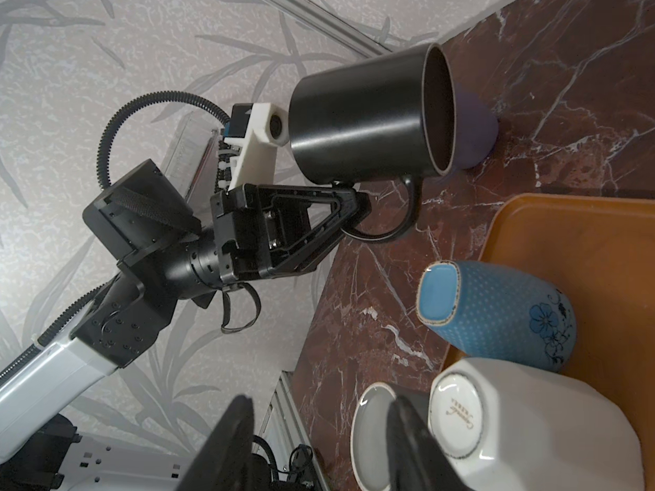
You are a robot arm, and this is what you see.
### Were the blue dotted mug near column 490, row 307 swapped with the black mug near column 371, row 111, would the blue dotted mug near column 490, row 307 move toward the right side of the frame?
no

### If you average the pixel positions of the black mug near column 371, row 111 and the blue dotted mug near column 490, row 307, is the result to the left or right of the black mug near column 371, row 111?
right

